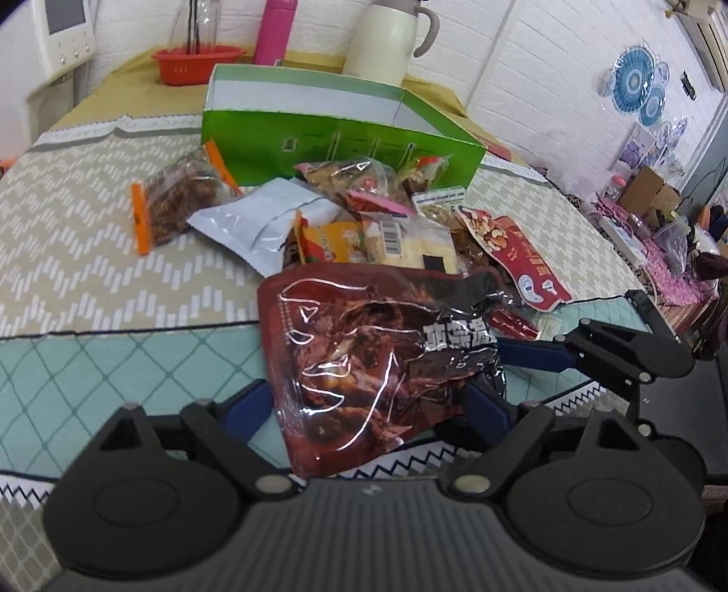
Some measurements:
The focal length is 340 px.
**Question:** distance from camera to the cream jug seen at (x=391, y=41)? Give it in centimetres. Just the number.
**Answer:** 52.9

**Question:** Is the white pouch seen at (x=264, y=218) in front of the surface at (x=125, y=318), as seen from the camera? (yes/no)
**Answer:** no

**Question:** Which is further into the scene, the surface at (x=325, y=225) or the surface at (x=401, y=348)?
**Answer:** surface at (x=325, y=225)

**Question:** Camera-to-surface at (x=569, y=393) range? Give it in centimetres. Just the number.
**Answer:** 22.0

**Question:** What depth would a depth sensor at the camera report for the surface at (x=469, y=456)? Give it in centimetres. Just the number.
**Answer:** 16.4

**Question:** What is the distance between the cream jug seen at (x=391, y=41) and the white pouch seen at (x=264, y=218), measured point to point? Give it in centimetres. Just the number.
**Answer:** 58.3

**Question:** what is distance of the surface at (x=237, y=130) to the camera
Give it in centimetres. Just the number.
**Answer:** 22.2

**Question:** the depth at the surface at (x=503, y=183)? Give it in centimetres. Just the number.
**Answer:** 47.4

